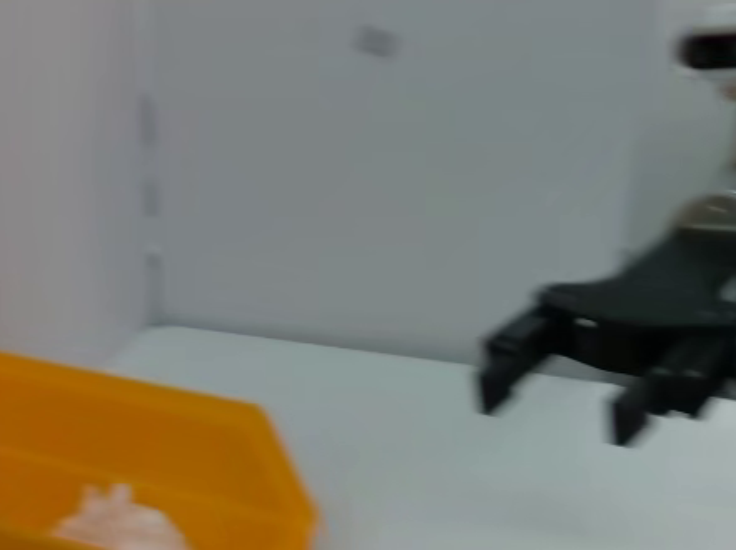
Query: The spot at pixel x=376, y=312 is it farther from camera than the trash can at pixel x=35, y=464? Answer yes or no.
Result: Yes.
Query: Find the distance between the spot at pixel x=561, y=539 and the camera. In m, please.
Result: 0.630 metres.
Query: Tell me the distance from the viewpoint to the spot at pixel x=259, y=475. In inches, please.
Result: 21.1 inches.
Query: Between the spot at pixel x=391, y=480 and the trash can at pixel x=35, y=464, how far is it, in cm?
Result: 23.5 centimetres.
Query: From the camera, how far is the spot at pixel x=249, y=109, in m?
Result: 0.846 metres.
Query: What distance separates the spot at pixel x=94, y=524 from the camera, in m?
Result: 0.535 metres.
